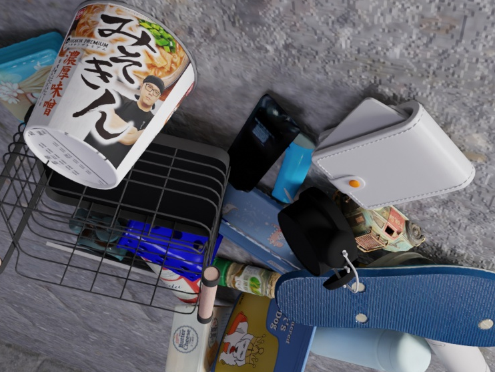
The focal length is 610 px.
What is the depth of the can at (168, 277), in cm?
92.1
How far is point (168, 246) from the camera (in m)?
0.757
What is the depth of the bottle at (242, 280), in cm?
90.8
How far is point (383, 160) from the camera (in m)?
0.503
